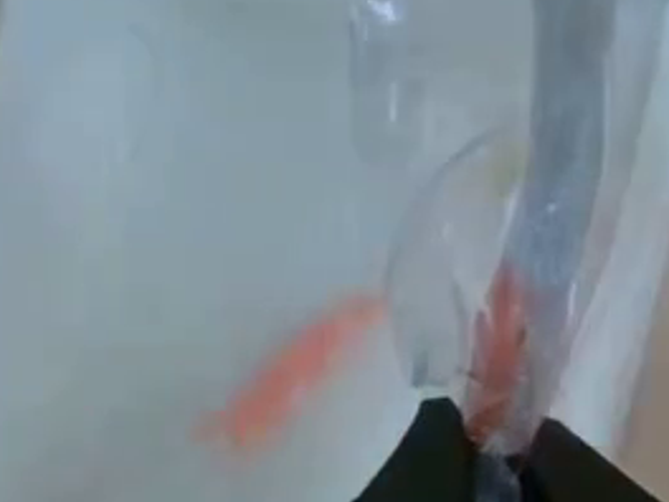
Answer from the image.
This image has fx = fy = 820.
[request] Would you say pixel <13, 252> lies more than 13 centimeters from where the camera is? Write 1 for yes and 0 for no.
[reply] 1
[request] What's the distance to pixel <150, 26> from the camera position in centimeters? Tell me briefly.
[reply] Close to 22.6 centimeters.
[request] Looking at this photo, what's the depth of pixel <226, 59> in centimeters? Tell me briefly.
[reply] It's about 22.6 centimeters away.
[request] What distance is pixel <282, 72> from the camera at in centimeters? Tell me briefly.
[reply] It's 22.6 centimeters away.
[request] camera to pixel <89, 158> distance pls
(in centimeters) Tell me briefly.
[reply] The camera is 22.5 centimeters from pixel <89, 158>.
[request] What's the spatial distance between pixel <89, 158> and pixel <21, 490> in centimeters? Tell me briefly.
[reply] I get 8.9 centimeters.
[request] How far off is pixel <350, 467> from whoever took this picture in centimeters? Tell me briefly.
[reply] Its depth is about 22.3 centimeters.
